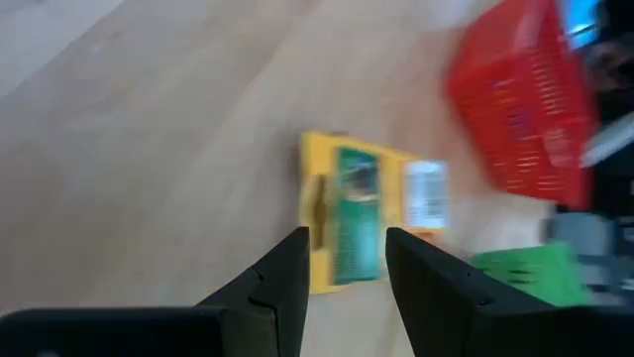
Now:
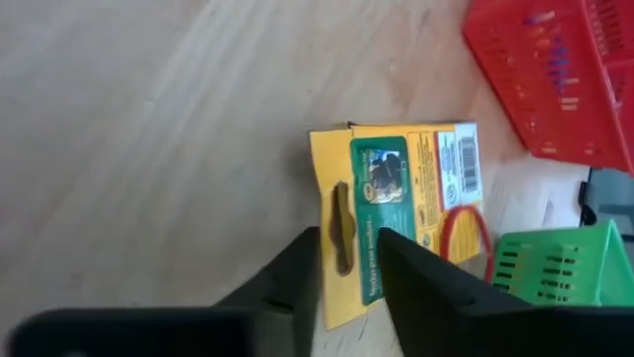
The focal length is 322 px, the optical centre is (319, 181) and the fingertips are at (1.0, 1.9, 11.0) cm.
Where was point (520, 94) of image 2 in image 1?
[489, 141]
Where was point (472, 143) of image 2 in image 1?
[437, 178]
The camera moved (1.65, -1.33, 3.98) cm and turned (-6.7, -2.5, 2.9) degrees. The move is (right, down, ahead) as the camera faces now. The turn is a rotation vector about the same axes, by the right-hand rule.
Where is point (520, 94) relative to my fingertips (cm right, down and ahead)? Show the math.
Match in image 1: (489, 141)
Lens distortion: small
Corrected for the turn = (489, 141) rotated by (6.7, 2.5, -2.9) degrees = (508, 91)
Disparity in x = 508 − 520 = -12 px
Pixels from centre = 508 − 319 = 189 px
Depth = (focal length × move right − pixels from centre × move ahead) / disparity = (322 × 1.65 − 189 × 3.98) / (-12) = (531.3 − 752.22) / (-12) = -220.92 / (-12) = 18.4 cm
Right of the camera = (x − centre x) × depth / focal length = (520 − 319) × 18.4 / 322 = 11.5 cm
Down from the camera = (y − centre y) × depth / focal length = (94 − 181) × 18.4 / 322 = -5.0 cm
Offset = (right, down, depth) − fingertips = (11.5, -5.0, 18.4) − (1.0, 1.9, 11.0) = (10.5, -6.9, 7.4) cm
Between the fingers? no
